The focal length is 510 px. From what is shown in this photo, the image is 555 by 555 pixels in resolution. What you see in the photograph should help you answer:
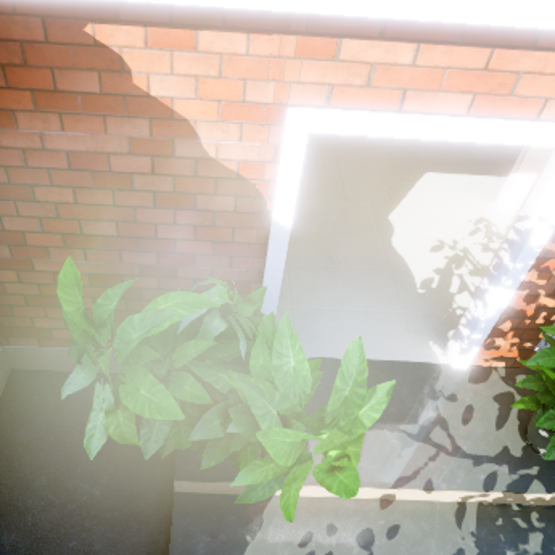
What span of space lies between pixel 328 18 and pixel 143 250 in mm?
1829

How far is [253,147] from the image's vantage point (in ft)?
9.17

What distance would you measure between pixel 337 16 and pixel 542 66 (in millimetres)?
1073

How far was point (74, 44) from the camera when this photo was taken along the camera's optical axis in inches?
90.6

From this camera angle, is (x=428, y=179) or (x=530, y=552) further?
(x=428, y=179)

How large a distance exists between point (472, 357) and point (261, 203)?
2.30 metres

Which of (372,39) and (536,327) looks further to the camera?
(536,327)

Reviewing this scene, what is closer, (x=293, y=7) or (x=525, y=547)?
(x=293, y=7)

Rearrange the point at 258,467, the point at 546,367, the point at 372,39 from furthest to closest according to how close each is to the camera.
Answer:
1. the point at 546,367
2. the point at 372,39
3. the point at 258,467

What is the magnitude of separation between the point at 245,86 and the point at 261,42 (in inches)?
9.3

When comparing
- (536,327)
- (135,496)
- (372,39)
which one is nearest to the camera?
(372,39)

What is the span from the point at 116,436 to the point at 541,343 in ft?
11.0

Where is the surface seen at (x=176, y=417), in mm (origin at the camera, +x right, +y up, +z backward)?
(-433, -572, -2199)

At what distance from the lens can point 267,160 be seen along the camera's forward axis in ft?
9.40

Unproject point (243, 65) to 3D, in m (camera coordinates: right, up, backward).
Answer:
(-0.17, 1.06, -2.44)

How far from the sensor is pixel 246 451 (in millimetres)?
2865

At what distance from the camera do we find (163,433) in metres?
2.86

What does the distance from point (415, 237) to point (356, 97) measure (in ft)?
10.2

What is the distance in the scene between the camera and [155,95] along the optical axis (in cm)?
253

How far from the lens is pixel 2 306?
144 inches

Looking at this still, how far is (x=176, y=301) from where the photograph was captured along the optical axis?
8.13 ft

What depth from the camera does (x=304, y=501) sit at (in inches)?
148

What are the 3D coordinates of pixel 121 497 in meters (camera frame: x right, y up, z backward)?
(-1.12, -1.53, -3.73)
